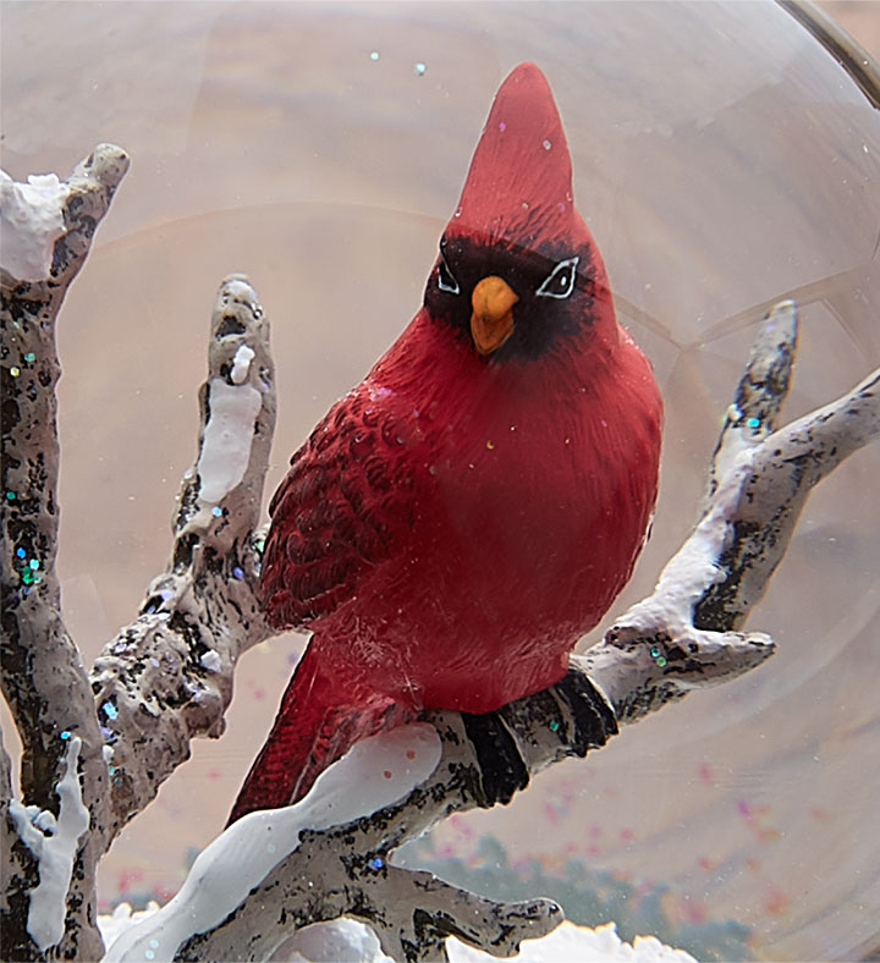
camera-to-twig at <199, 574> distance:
6.6 inches
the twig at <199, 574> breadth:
0.4 inches
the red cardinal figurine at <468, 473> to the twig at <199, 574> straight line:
2.1 inches
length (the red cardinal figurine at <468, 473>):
2.2 inches
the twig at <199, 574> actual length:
2.2 inches
